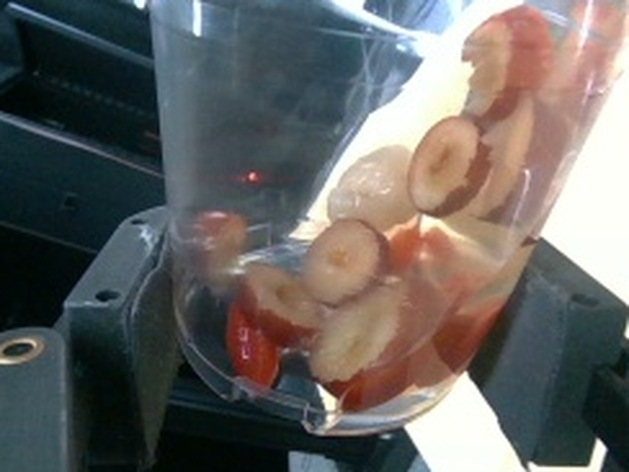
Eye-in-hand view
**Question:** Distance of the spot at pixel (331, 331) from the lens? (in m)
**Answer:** About 0.078 m from the camera.

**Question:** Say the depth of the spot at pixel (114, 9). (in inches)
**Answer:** That's 63.2 in.

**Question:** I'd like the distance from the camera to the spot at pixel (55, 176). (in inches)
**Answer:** Roughly 45.9 in from the viewpoint.

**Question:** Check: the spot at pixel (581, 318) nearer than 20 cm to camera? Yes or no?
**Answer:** Yes

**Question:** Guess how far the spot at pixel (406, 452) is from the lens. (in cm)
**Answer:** Roughly 132.8 cm.

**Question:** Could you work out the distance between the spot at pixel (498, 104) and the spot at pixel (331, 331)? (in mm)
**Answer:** They're about 36 mm apart.

